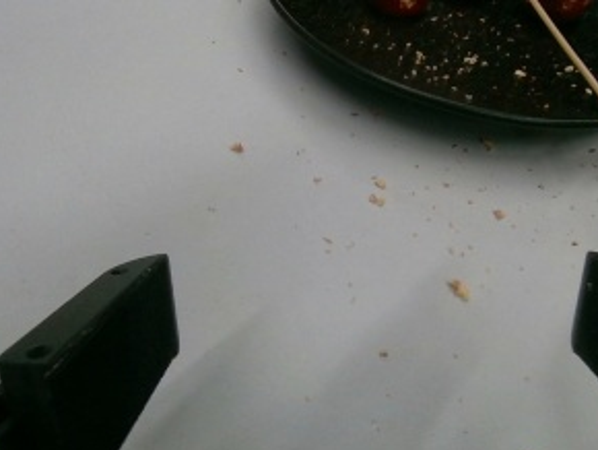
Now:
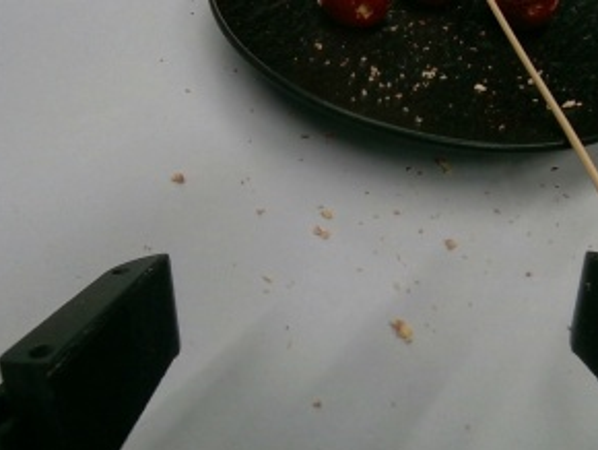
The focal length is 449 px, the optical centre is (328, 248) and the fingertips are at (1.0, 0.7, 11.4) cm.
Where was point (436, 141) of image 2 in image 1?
[487, 114]
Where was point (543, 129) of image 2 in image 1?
[585, 108]
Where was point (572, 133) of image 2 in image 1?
out of view
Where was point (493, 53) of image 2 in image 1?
[529, 44]
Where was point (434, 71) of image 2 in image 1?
[475, 57]
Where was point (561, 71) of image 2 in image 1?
[595, 61]
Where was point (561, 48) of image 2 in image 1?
[594, 41]
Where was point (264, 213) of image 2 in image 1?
[321, 181]
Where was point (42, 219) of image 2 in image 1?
[109, 181]
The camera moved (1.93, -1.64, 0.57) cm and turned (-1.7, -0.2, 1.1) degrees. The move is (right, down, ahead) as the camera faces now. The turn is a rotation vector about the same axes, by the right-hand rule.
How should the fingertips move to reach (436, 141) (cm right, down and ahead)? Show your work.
Same point in image 1: (487, 114)
Lens distortion: small
Without the rotation = (487, 114) rotated by (1.7, 0.2, -1.1) degrees = (488, 96)
Parallax in x = 488 − 436 = 52 px
Pixels from centre = 488 − 328 = 160 px
Depth = (focal length × move right − pixels from centre × move ahead) ÷ parallax = (449 × 1.93 − 160 × 0.57) ÷ 52 = (866.57 − 91.2) ÷ 52 = 775.37 ÷ 52 = 14.9 cm
Right of the camera = (x − centre x) × depth ÷ focal length = (436 − 328) × 14.9 ÷ 449 = 3.6 cm
Down from the camera = (y − centre y) × depth ÷ focal length = (141 − 248) × 14.9 ÷ 449 = -3.6 cm
Offset = (right, down, depth) − fingertips = (3.6, -3.6, 14.9) − (1.0, 0.7, 11.4) = (2.6, -4.3, 3.5) cm
Between the fingers? no
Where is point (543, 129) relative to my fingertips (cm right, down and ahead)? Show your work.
Same point in image 1: (585, 108)
Lens distortion: small
Without the rotation = (585, 108) rotated by (1.7, 0.2, -1.1) degrees = (587, 88)
Parallax in x = 587 − 543 = 44 px
Pixels from centre = 587 − 328 = 259 px
Depth = (focal length × move right − pixels from centre × move ahead) ÷ parallax = (449 × 1.93 − 259 × 0.57) ÷ 44 = (866.57 − 147.63) ÷ 44 = 718.94 ÷ 44 = 16.3 cm
Right of the camera = (x − centre x) × depth ÷ focal length = (543 − 328) × 16.3 ÷ 449 = 7.8 cm
Down from the camera = (y − centre y) × depth ÷ focal length = (129 − 248) × 16.3 ÷ 449 = -4.3 cm
Offset = (right, down, depth) − fingertips = (7.8, -4.3, 16.3) − (1.0, 0.7, 11.4) = (6.8, -5.0, 4.9) cm
Between the fingers? no
